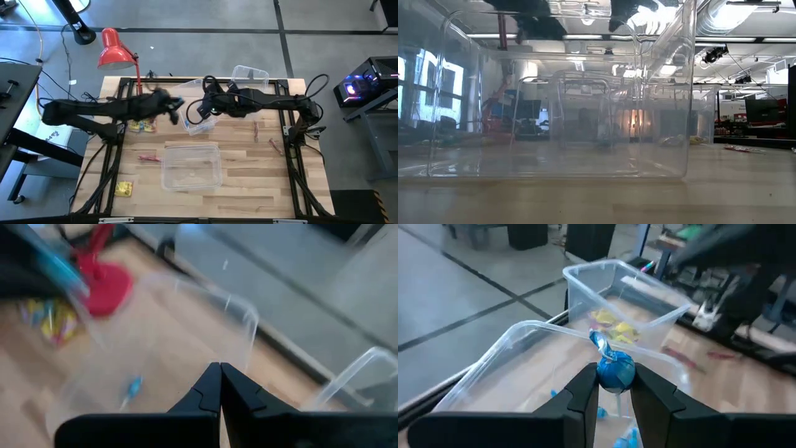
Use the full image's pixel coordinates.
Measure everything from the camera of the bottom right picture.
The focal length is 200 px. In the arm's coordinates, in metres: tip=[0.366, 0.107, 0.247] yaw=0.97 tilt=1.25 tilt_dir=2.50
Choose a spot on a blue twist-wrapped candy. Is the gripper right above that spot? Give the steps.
Blue twist-wrapped candy: at (615, 372)
Where the gripper would land: (616, 373)
Offset right in the picture ≈ -0.005 m
Offset up in the picture ≈ -0.012 m
Picture right, in the arm's axes = (cos(yaw), sin(yaw)) = (cos(0.97), sin(0.97)) = (0.565, 0.825)
Picture up, in the arm's axes = (-sin(yaw), cos(yaw)) = (-0.825, 0.565)
Move = offset right × picture right + offset up × picture up = -0.005 × (0.565, 0.825) + (-0.012) × (-0.825, 0.565) = (0.007, -0.011) m
New position = tip + move = (0.366, 0.107) + (0.007, -0.011) = (0.373, 0.096) m
Length of the move = √(0.007² + (-0.011)²) = 0.013 m
Lined up (within 0.02 m)? 0.013 < 0.02, so yes
